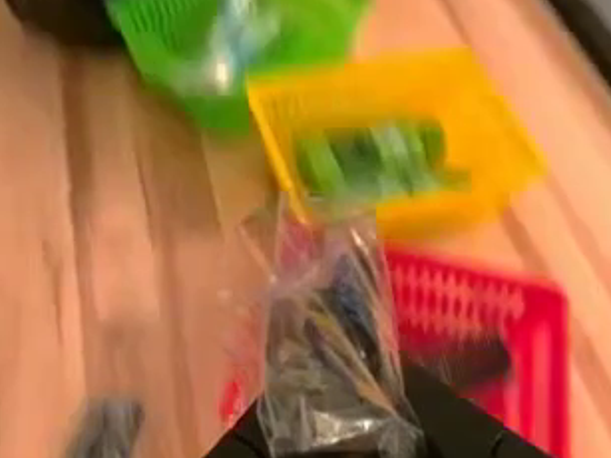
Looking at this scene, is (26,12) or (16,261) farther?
(26,12)

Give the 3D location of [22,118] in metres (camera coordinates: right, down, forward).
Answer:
(-0.195, -0.076, 0.442)

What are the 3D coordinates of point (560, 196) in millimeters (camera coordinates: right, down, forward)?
(173, -22, 443)

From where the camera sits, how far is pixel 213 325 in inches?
14.27

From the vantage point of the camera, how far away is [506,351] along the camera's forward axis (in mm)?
328

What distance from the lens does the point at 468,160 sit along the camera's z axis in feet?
1.377

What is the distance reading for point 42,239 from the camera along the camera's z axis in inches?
15.17

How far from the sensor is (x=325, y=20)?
18.60 inches

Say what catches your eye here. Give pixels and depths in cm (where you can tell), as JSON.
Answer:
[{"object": "clear packet", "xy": [329, 343]}, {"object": "yellow basket", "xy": [397, 136], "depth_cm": 41.1}]

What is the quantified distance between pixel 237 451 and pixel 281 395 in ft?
0.046

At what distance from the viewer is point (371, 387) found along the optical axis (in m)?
0.084

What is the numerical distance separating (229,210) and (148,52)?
12.1cm

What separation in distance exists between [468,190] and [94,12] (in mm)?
284

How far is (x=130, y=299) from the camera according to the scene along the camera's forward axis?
36.7 cm

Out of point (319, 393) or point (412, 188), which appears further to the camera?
point (412, 188)

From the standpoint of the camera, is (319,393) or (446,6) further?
(446,6)

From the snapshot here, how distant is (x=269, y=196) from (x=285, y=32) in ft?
0.459

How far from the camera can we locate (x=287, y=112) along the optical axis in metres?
0.406
